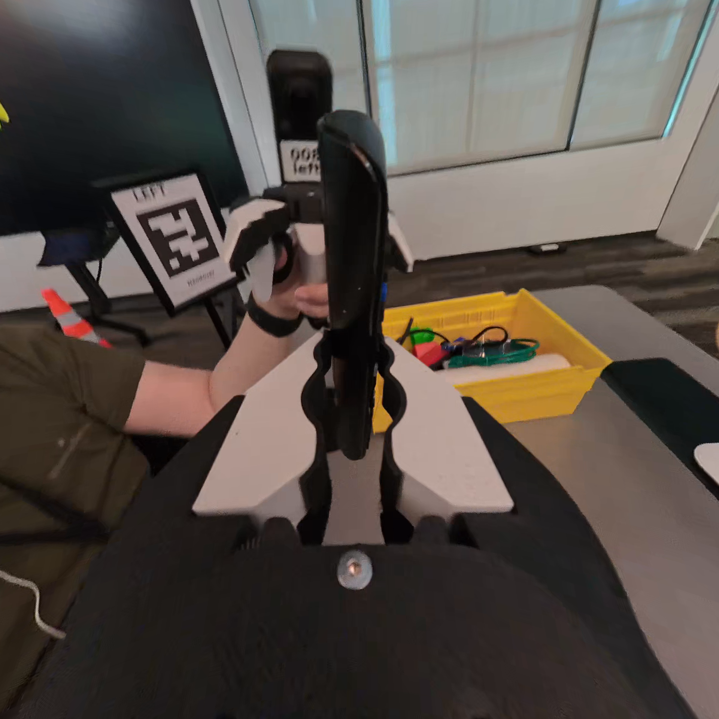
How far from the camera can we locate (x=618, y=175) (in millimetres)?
2454

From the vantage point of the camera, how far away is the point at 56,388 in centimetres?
36.1

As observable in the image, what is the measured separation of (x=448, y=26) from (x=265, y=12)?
1.226 meters

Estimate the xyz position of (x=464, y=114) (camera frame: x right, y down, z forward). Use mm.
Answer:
(803, -1865, 2299)

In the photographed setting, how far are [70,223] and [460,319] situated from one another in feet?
5.745

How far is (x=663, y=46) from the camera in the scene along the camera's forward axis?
206.6 cm

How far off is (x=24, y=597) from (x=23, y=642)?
0.115 feet

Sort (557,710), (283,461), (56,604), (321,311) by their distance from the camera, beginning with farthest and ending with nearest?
(56,604) > (321,311) > (283,461) > (557,710)

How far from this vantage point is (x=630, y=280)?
2.151m

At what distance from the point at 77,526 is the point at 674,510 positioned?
2.082ft

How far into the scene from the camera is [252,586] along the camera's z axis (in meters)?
0.048

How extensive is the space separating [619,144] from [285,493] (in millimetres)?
3502

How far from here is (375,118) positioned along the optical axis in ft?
7.615

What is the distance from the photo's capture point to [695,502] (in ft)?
1.045

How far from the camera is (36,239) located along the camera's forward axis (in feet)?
8.293

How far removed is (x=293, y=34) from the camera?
6.759ft

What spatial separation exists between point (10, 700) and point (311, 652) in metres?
0.436

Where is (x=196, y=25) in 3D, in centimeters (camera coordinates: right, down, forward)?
(-52.1, -106.6, 96.3)

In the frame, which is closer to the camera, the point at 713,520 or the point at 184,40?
the point at 713,520

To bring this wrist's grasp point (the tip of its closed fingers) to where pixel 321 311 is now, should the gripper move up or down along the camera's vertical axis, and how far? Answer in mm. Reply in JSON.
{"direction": "up", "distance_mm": 30}

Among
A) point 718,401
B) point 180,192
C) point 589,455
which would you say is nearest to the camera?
point 589,455

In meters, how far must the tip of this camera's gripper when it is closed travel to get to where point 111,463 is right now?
0.417

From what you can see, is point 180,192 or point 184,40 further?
point 184,40

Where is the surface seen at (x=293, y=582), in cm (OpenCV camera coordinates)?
(-1.1, 3.6, 4.9)

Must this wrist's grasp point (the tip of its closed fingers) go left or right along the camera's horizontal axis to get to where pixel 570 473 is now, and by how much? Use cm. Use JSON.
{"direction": "right", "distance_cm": 25.5}

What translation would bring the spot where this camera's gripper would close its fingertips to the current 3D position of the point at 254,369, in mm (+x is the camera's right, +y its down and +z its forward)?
(-144, 27, 262)
